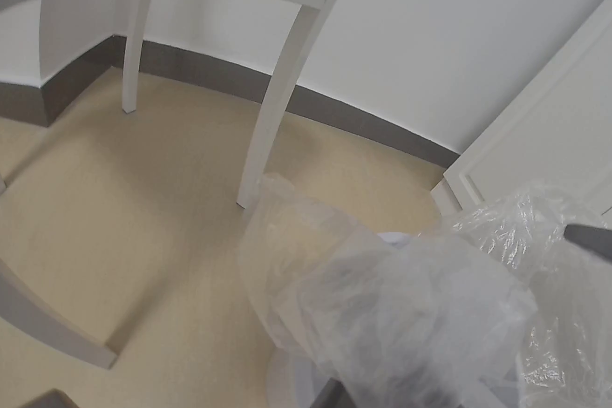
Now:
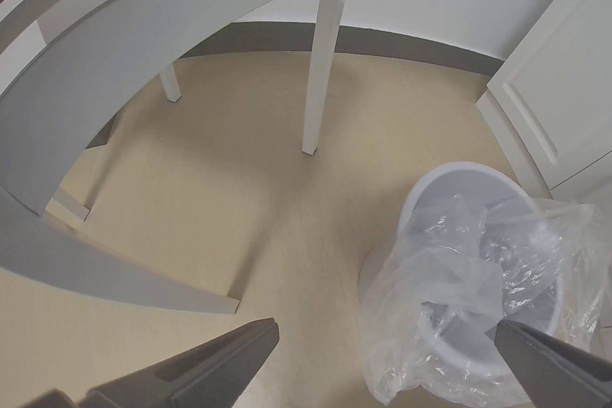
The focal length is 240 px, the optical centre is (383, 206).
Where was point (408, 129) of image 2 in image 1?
[357, 204]
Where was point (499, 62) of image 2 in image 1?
[456, 155]
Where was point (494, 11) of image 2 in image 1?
[458, 106]
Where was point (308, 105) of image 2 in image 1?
[250, 150]
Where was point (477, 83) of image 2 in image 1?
[433, 173]
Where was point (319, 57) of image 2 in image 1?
[272, 97]
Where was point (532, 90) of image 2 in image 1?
[486, 180]
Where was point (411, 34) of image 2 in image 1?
[377, 114]
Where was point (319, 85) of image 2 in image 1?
[267, 130]
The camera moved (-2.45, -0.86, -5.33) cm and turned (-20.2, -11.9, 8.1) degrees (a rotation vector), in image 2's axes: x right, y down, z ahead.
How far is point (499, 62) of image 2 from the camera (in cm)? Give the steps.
Same point in image 1: (456, 155)
Lens distortion: too large to triangulate
Depth ≈ 87.2 cm
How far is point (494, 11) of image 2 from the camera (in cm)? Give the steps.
Same point in image 1: (458, 106)
Lens distortion: too large to triangulate
Depth ≈ 64.0 cm
